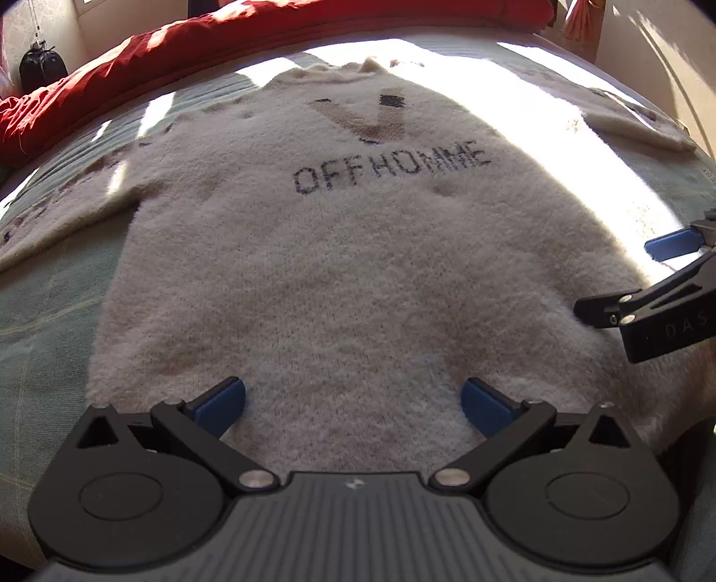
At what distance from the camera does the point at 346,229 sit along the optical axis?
199mm

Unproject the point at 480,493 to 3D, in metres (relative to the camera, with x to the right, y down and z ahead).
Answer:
(0.027, 0.041, 0.060)

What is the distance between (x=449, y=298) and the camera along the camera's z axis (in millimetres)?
167

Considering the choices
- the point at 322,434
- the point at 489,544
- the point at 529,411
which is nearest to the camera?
the point at 489,544

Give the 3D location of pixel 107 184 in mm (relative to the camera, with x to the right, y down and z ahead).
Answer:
(-272, -130, 275)

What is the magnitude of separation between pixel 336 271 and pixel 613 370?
16.6 cm

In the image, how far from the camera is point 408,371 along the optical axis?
0.148m

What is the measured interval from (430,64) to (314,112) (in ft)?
0.742

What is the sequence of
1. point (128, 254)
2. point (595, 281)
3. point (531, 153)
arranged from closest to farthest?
point (595, 281)
point (128, 254)
point (531, 153)

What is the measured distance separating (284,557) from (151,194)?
0.296 meters

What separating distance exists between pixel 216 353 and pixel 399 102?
292mm

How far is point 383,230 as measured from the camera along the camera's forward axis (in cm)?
19.6

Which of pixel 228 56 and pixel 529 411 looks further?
pixel 228 56

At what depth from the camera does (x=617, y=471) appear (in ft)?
0.163

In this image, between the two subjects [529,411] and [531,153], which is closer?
[529,411]

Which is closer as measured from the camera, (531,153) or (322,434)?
(322,434)

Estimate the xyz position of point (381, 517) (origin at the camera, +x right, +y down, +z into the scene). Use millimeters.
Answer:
(5, 38, 51)

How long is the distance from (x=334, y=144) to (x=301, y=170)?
0.136ft

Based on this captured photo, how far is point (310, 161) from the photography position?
243 mm

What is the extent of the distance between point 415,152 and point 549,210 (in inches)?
4.45

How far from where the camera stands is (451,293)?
16.9cm

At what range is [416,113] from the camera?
0.279 metres

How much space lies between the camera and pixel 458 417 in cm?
13.5
